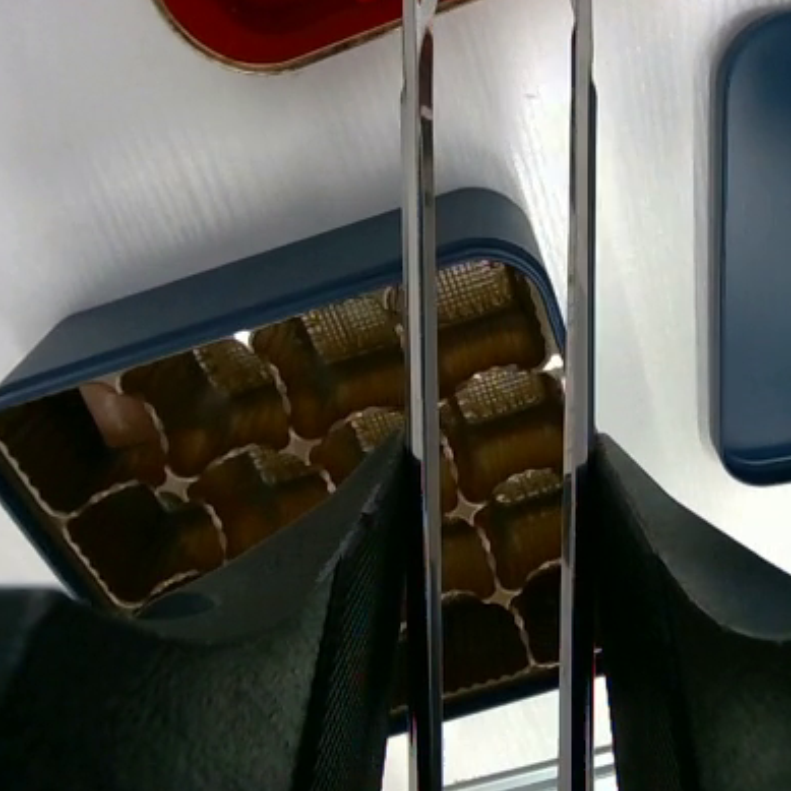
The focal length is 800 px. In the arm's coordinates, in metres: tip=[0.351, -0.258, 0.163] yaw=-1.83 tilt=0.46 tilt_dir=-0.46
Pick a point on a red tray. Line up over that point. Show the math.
Red tray: pixel (263, 1)
Going straight down, the gripper lands at: (460, 231)
Offset right in the image ≈ -0.058 m
Offset up in the image ≈ 0.075 m
Image right, in the arm's axes = (cos(yaw), sin(yaw)) = (cos(-1.83), sin(-1.83)) = (-0.256, -0.967)
Image up, in the arm's axes = (-sin(yaw), cos(yaw)) = (0.967, -0.256)
Move = offset right × image right + offset up × image up = -0.058 × (-0.256, -0.967) + 0.075 × (0.967, -0.256) = (0.087, 0.037) m
New position = tip + move = (0.351, -0.258) + (0.087, 0.037) = (0.438, -0.221) m
Distance to move = √(0.087² + 0.037²) = 0.095 m
Already lined up (within 0.02 m)? 0.095 ≥ 0.02, so no
